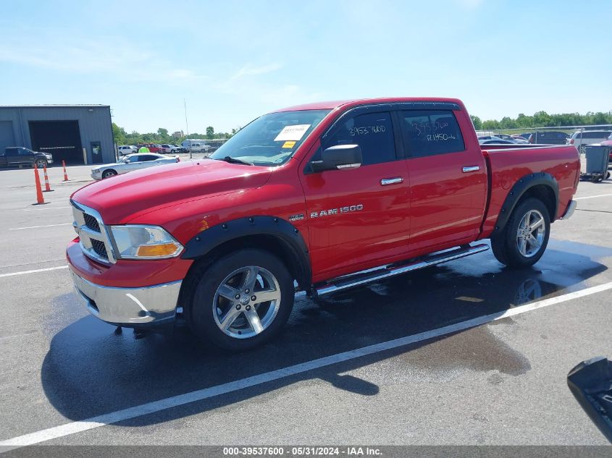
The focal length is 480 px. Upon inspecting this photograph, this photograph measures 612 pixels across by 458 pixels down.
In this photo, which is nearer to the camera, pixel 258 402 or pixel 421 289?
pixel 258 402

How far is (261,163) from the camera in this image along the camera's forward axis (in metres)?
4.22

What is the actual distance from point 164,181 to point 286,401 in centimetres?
190

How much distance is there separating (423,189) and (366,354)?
1742 mm

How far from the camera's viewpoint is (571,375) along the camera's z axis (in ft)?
5.00

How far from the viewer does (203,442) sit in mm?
2775

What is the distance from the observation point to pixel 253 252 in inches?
148

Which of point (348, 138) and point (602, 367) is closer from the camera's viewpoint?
point (602, 367)

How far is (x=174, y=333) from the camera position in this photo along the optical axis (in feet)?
14.2

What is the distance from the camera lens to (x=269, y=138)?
15.1ft

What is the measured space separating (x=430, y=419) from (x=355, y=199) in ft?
6.34

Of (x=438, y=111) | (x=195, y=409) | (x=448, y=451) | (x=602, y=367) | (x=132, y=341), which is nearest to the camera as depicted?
(x=602, y=367)

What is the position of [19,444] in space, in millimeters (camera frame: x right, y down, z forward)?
(-1652, 1246, 2797)

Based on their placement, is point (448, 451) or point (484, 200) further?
point (484, 200)

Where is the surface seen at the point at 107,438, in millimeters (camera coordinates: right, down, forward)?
(-1164, 1228, 2842)

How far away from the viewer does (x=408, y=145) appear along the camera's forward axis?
472 centimetres

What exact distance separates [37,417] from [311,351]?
6.37 ft

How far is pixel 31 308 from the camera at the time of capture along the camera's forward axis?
198 inches

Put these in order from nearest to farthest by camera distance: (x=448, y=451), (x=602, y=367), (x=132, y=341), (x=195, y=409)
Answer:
(x=602, y=367)
(x=448, y=451)
(x=195, y=409)
(x=132, y=341)

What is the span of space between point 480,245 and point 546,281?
90cm

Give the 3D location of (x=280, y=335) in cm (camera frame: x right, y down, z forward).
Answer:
(-22, 93, 424)

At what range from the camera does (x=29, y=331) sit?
4461mm

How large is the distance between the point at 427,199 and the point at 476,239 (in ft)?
3.78
